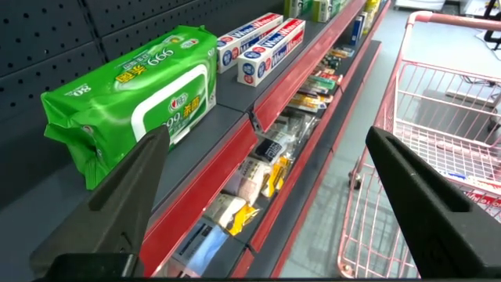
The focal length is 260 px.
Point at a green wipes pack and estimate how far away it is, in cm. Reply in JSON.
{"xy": [134, 93], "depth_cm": 23.5}
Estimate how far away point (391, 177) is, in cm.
10.8
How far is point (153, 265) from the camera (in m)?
0.25
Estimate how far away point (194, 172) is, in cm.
29.6
